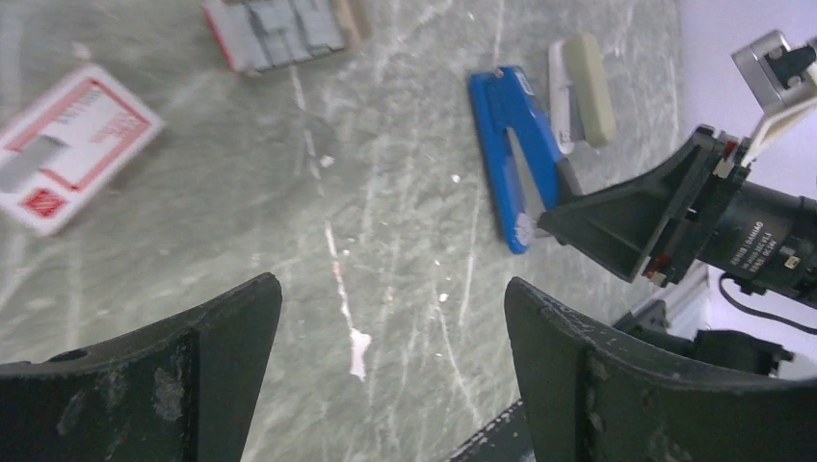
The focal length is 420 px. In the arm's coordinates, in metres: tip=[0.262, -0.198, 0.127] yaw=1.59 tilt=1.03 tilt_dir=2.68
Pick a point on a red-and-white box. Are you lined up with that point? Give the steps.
Red-and-white box: pixel (86, 127)
Where the gripper would land if lowered vertically: (270, 258)
Offset right in the picture ~ -0.087 m
Offset up in the picture ~ 0.061 m
Picture right, in the arm's axes = (cos(yaw), sin(yaw)) = (cos(1.59), sin(1.59)) = (-0.019, 1.000)
Picture up, in the arm's axes = (-sin(yaw), cos(yaw)) = (-1.000, -0.019)
Move = offset right * picture right + offset up * picture up = -0.087 * (-0.019, 1.000) + 0.061 * (-1.000, -0.019) = (-0.059, -0.088) m
Target = tip + move = (0.262, -0.198) + (-0.059, -0.088) = (0.203, -0.286) m
Distance to move = sqrt((-0.059)**2 + (-0.088)**2) = 0.106 m
Lined up (within 0.02 m)? 0.106 >= 0.02, so no
